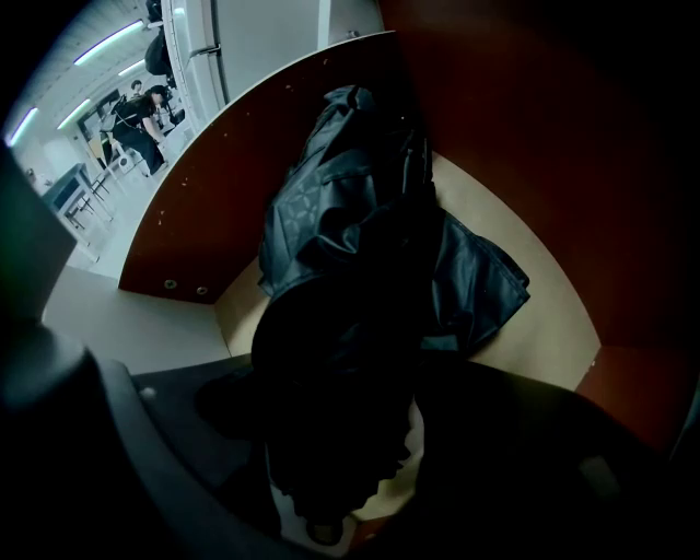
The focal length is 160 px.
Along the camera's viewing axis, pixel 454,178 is 11 cm out.
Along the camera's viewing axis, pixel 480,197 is 10 cm out.
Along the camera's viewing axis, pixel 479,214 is 10 cm out.
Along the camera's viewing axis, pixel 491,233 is 10 cm out.
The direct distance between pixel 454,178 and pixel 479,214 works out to 4 cm.
